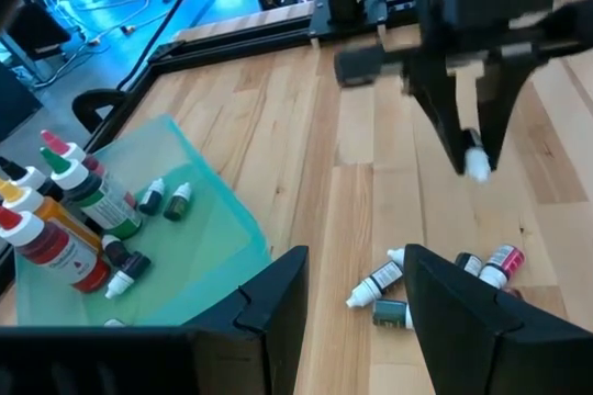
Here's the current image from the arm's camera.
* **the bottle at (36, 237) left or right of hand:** left
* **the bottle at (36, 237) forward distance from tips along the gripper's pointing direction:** 0.170 m
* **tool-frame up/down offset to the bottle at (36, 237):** 0.074 m down
